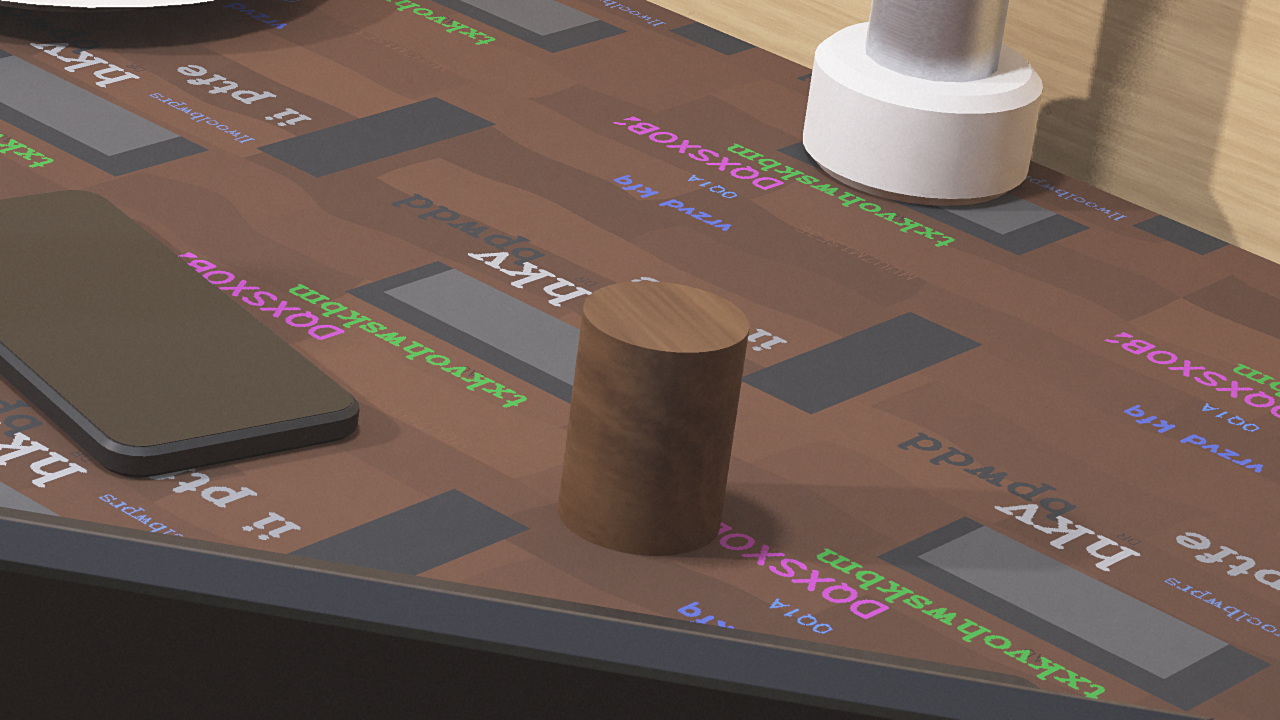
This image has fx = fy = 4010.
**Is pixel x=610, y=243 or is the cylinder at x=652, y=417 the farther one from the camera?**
pixel x=610, y=243

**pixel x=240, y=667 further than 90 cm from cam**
no

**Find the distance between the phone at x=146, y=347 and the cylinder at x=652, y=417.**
14.5 cm

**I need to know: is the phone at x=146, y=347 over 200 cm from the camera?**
no

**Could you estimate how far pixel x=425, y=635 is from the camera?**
52.0 cm

